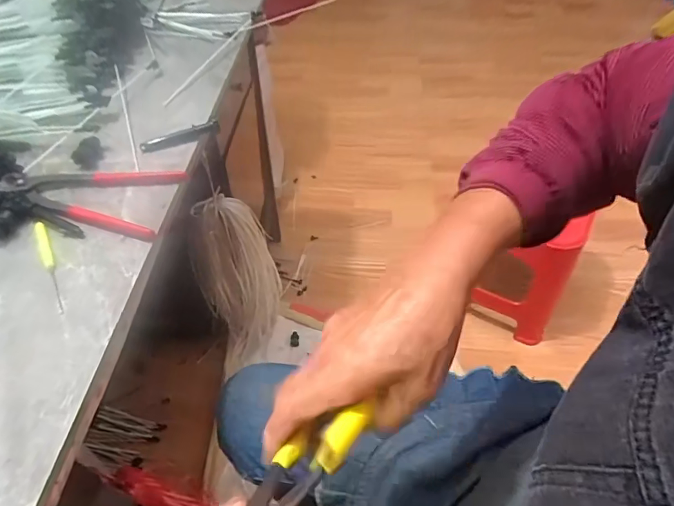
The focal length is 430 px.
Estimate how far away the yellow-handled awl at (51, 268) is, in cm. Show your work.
Edges: (37, 221), (62, 313)
Real size ~ 8.7 cm
Apparent size = sqrt((62 - 37)**2 + (313 - 221)**2) = 95 px
Depth = focal length * real size / apparent size = 430 * 8.7 / 95 = 39.4 cm
